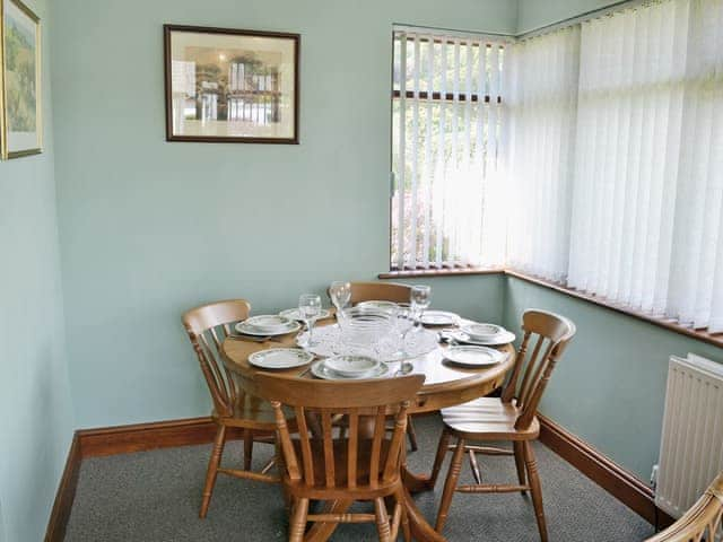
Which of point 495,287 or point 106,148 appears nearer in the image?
point 106,148

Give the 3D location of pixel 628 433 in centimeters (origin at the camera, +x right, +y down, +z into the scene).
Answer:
(122, 74, 293)

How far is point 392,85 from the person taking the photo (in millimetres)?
3582

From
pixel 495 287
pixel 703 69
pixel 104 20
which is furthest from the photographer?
pixel 495 287

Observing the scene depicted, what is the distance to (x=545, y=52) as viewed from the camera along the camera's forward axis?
11.5 feet

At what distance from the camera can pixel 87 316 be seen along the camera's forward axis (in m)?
3.29

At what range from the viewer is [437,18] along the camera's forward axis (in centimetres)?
359

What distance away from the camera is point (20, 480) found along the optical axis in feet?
6.69

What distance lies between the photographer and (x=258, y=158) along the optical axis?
3408 mm

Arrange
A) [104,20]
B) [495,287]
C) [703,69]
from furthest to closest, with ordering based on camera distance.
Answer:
[495,287] > [104,20] > [703,69]

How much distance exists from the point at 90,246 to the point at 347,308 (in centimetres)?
133

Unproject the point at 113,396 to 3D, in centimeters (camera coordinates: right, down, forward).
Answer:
(-130, 66, 339)

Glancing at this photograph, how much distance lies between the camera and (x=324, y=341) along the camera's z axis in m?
2.62

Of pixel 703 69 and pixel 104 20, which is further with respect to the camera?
pixel 104 20

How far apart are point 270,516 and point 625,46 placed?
2635 millimetres

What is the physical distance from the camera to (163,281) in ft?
11.1

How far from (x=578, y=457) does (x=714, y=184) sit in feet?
4.88

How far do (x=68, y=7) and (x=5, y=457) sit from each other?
7.15ft

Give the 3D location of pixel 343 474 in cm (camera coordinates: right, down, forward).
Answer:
(-6, 70, 220)

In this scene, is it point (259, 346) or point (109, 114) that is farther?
point (109, 114)

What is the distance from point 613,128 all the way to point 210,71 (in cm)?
200

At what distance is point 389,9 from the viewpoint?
350cm

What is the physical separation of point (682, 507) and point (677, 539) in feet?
5.04
